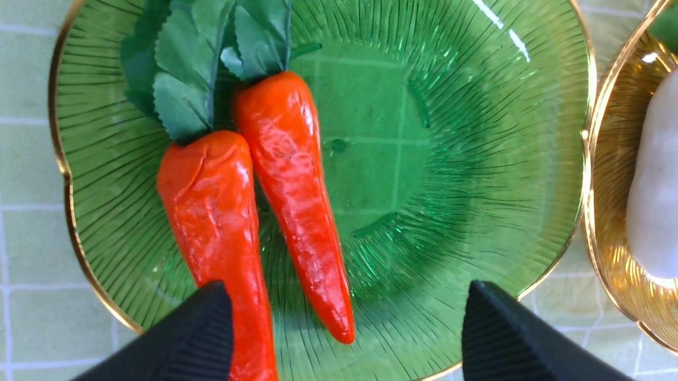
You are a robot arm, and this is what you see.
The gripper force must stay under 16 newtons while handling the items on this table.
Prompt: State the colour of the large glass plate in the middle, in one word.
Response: Green

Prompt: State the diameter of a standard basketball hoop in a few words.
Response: 18 inches (about 46 cm)

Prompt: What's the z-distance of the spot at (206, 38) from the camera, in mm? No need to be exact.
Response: It's roughly 177 mm from the lens.

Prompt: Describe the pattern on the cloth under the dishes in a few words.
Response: White grid lines

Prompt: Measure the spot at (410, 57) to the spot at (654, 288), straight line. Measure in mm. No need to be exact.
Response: 213 mm or so.

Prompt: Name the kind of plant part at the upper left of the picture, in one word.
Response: Leaves

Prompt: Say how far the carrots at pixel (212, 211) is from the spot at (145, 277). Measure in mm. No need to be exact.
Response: The distance is about 54 mm.

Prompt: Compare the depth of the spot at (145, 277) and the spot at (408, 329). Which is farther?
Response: Probably the spot at (408, 329).

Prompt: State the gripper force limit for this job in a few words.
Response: 16 newtons

